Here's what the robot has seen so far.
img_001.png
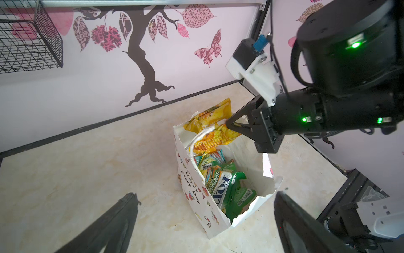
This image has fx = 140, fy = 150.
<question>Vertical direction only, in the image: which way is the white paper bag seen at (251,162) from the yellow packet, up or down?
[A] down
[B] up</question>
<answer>A</answer>
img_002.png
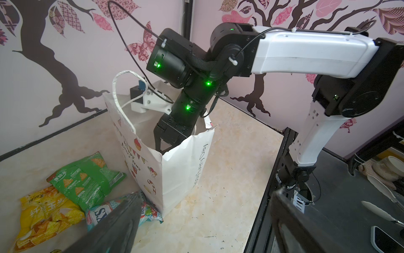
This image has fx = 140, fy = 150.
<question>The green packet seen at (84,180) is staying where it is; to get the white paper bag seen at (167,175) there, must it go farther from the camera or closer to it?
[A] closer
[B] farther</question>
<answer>B</answer>
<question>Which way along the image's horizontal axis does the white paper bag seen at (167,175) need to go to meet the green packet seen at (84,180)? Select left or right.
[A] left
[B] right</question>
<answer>A</answer>
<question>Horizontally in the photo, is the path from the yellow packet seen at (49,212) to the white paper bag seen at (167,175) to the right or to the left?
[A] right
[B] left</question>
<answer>A</answer>
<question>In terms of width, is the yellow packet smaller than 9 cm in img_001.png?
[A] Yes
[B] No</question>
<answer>A</answer>
